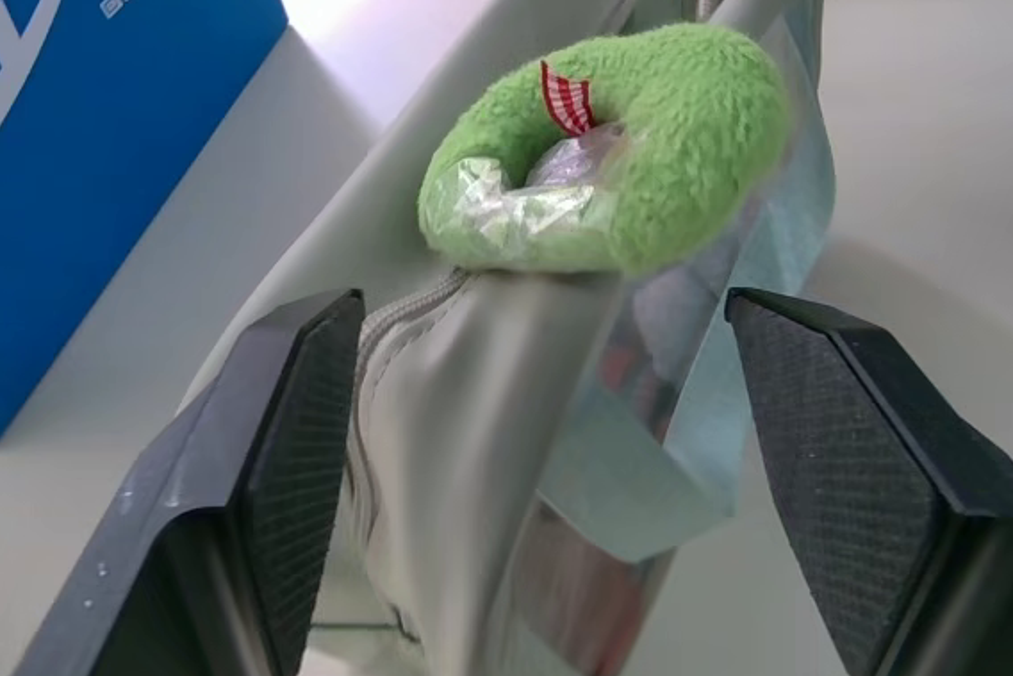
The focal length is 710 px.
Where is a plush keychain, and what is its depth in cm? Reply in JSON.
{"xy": [669, 118], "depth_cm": 10.3}
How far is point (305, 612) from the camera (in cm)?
7.3
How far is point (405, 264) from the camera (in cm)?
15.2
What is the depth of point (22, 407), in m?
0.323
